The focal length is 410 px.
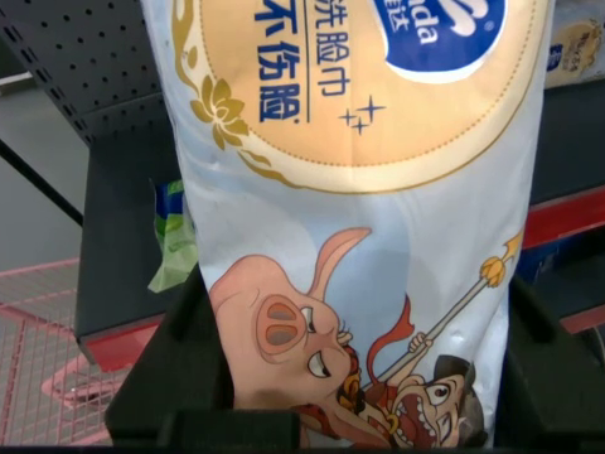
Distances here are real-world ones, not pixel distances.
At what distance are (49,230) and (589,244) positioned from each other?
195.0 cm

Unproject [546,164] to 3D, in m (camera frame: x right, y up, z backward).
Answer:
(0.256, 0.066, -0.430)

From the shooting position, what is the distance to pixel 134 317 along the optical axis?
1.304ft

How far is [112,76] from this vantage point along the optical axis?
1.713ft

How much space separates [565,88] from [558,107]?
0.039 meters

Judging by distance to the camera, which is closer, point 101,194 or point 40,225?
point 101,194

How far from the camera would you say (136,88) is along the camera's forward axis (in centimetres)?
54.0

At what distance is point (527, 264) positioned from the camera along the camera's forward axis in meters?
0.710

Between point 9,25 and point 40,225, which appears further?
point 40,225

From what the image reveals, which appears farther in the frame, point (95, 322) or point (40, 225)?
point (40, 225)

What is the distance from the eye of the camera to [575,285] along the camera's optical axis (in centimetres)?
77.8

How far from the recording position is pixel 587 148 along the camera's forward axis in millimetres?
434

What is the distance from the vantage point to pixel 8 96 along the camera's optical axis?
7.622ft

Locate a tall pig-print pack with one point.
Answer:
(353, 252)

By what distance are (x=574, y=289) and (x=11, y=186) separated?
7.534 feet

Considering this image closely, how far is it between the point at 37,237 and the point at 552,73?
196.8cm

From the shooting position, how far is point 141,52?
508 mm

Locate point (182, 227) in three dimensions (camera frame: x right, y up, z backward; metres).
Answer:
(-0.112, -0.001, -0.391)
